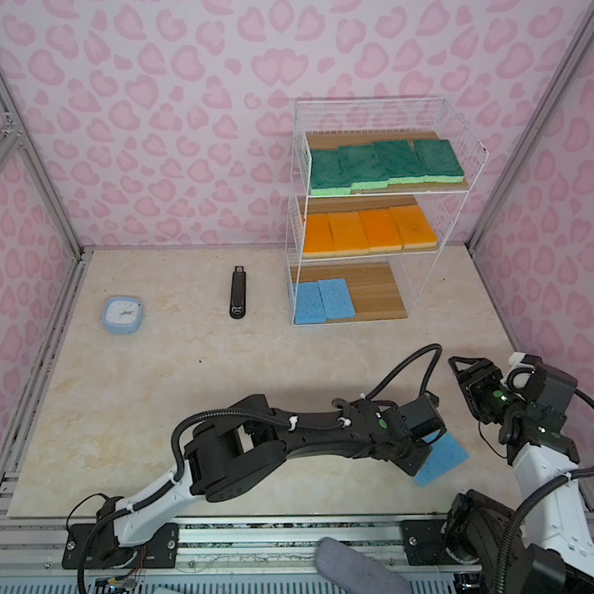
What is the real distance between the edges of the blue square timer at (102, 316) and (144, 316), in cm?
10.5
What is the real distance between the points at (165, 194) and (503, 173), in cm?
88.6
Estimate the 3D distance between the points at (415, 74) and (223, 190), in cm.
52.5
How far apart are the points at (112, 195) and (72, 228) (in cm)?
17.7
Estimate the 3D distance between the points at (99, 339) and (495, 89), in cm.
108.6
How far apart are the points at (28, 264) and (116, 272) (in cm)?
22.9
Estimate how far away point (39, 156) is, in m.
1.017
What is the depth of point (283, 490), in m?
0.814
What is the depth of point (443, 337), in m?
1.036
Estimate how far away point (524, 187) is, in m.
1.040
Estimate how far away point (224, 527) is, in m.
0.779
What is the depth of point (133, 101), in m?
0.938
